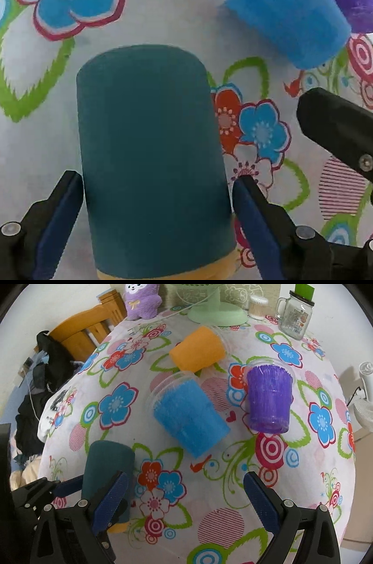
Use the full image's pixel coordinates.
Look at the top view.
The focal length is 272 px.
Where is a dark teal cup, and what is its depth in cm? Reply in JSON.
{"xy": [153, 164], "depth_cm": 10.0}
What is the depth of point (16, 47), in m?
0.16
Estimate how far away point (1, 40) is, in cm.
15.9
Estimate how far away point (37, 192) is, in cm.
14.1
